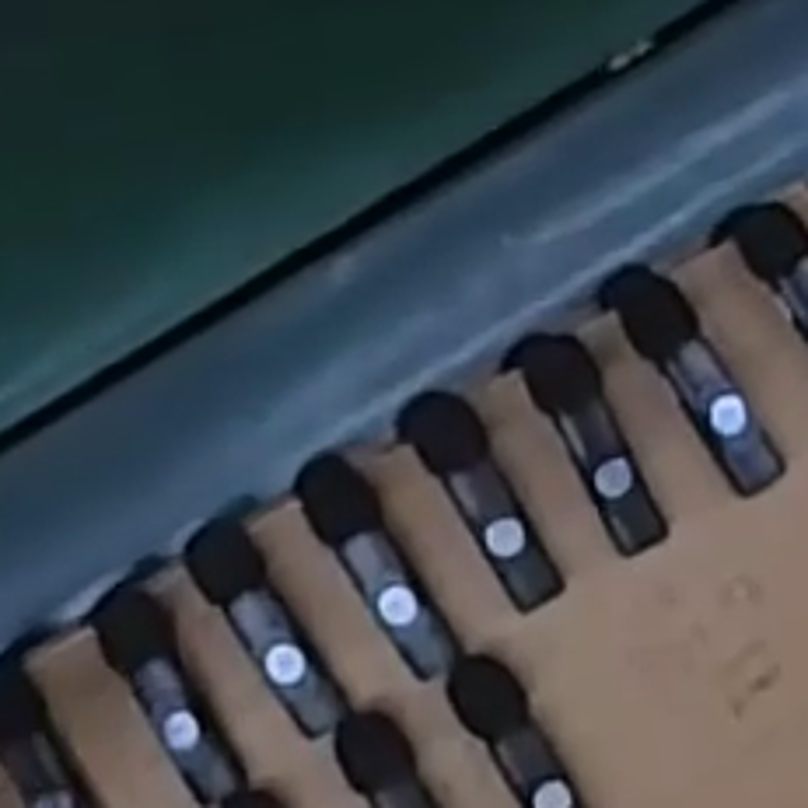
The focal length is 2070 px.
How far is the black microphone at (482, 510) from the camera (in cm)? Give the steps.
Edge pixels: (418, 396), (554, 596)
Real span parallel to the image plane ≈ 6.8 cm
Apparent span = √((554 − 418)² + (596 − 396)²) = 242 px
Distance = focal length × real span ÷ apparent span = 2070 × 6.8 ÷ 242 = 58.2 cm
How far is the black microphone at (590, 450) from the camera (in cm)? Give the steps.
Edge pixels: (532, 334), (660, 543)
Real span parallel to the image plane ≈ 6.8 cm
Apparent span = √((660 − 532)² + (543 − 334)²) = 245 px
Distance = focal length × real span ÷ apparent span = 2070 × 6.8 ÷ 245 = 57.5 cm
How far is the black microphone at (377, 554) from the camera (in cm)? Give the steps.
Edge pixels: (314, 459), (443, 675)
Real span parallel to the image plane ≈ 7.0 cm
Apparent span = √((443 − 314)² + (675 − 459)²) = 252 px
Distance = focal length × real span ÷ apparent span = 2070 × 7.0 ÷ 252 = 57.5 cm
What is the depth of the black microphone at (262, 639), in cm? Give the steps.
Edge pixels: (203, 528), (330, 734)
Real span parallel to the image plane ≈ 6.8 cm
Apparent span = √((330 − 203)² + (734 − 528)²) = 242 px
Distance = focal length × real span ÷ apparent span = 2070 × 6.8 ÷ 242 = 58.2 cm
